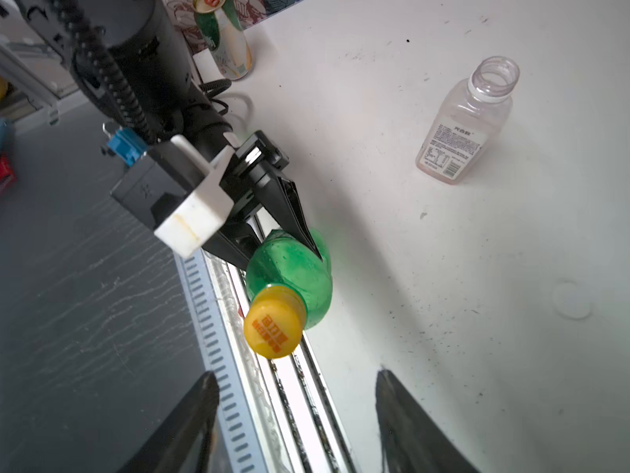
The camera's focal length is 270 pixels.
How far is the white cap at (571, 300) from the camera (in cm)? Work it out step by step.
Physical span ≈ 4.3 cm
Edges: (568, 318), (575, 282)
Span in the image = √((575 - 568)² + (318 - 282)²) = 37 px
Distance from the camera = focal length · physical span / span in the image = 270 · 4.3 / 37 = 31.4 cm
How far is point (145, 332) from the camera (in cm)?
37.8
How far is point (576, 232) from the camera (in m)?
0.342
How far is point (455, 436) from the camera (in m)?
0.299
